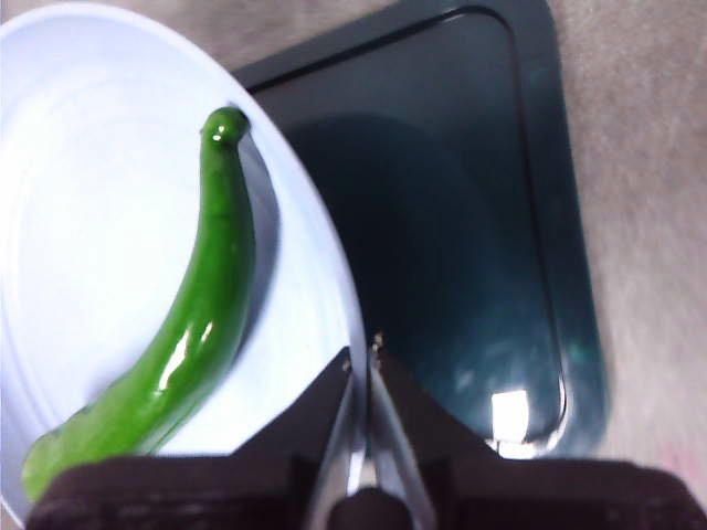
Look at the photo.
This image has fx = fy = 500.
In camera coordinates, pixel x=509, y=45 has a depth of 16.5 cm.
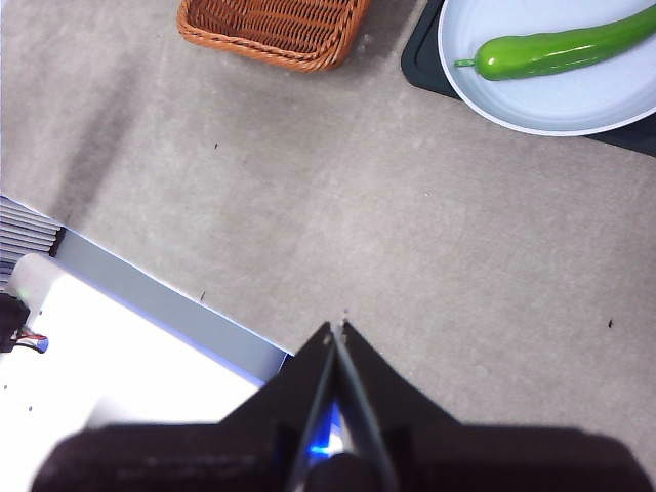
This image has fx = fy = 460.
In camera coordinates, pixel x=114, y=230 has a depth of 51.0 cm.
